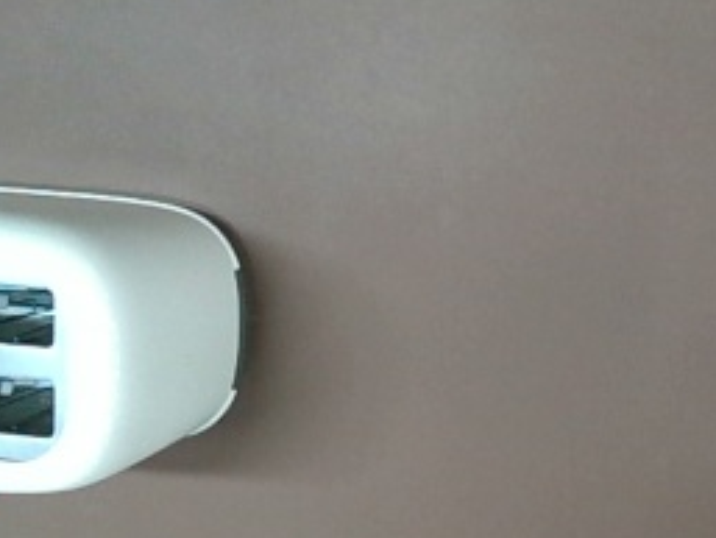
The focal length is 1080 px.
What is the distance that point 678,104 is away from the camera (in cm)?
58.3

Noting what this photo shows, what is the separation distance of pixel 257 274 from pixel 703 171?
26.2cm

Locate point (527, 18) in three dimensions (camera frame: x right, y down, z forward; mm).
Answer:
(94, -138, 600)

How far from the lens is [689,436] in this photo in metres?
0.595

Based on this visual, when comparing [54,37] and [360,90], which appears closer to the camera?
[360,90]

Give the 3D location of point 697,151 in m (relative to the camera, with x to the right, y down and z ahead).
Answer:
(0.187, -0.066, 0.582)

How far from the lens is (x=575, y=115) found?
0.597 meters

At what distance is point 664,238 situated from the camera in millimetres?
590

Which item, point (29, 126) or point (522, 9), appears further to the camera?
point (29, 126)

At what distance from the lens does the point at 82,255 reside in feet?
1.679

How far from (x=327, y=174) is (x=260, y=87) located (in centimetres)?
6.1

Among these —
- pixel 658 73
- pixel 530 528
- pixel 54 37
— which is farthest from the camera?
pixel 54 37

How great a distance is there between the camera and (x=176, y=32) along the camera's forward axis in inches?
25.58

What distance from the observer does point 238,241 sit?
0.651 metres

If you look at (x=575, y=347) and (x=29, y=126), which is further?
(x=29, y=126)

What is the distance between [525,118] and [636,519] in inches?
9.43

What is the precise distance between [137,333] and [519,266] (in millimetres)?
213

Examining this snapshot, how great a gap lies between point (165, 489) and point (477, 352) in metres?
0.209

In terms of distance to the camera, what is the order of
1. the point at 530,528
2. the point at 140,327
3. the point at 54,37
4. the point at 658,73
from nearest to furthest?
1. the point at 140,327
2. the point at 658,73
3. the point at 530,528
4. the point at 54,37

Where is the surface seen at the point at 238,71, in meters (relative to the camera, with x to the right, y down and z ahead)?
(-0.064, -0.110, 0.643)

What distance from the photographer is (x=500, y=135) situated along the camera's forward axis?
60.9cm

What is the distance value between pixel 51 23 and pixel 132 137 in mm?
77

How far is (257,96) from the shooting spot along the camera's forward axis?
641 millimetres
